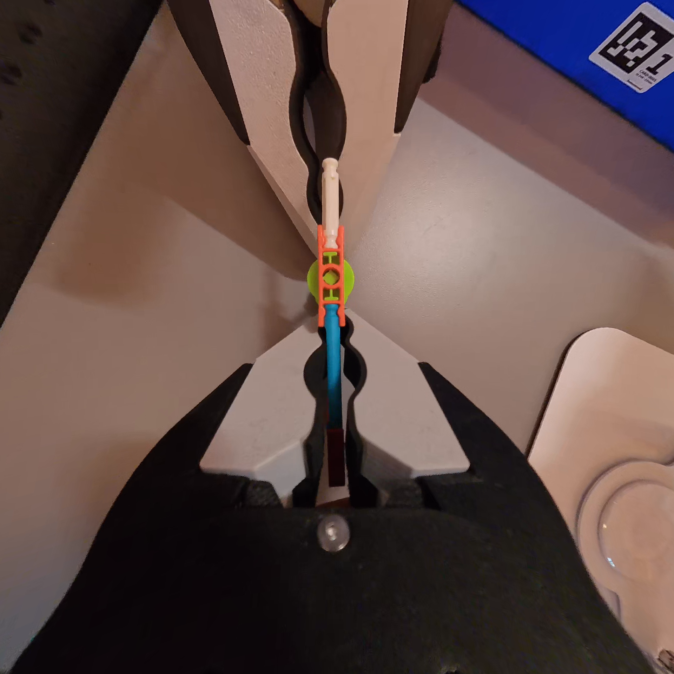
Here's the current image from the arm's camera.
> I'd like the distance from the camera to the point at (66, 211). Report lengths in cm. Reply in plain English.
Measured from the camera, the point at (66, 211) is 15.2 centimetres away.
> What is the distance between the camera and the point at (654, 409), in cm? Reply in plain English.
Along the camera's viewing axis, the point at (654, 409) is 18.7 centimetres out.
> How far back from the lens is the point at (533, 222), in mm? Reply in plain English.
From the viewpoint of this photo, the point at (533, 222) is 182 millimetres away.
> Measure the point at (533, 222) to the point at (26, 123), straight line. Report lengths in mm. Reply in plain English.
The real-world distance between the point at (533, 222) and the point at (26, 123) is approximately 278 millimetres.
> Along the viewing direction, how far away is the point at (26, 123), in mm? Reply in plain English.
In this image, the depth of the point at (26, 123) is roughly 133 millimetres.
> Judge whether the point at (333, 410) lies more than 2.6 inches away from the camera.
yes
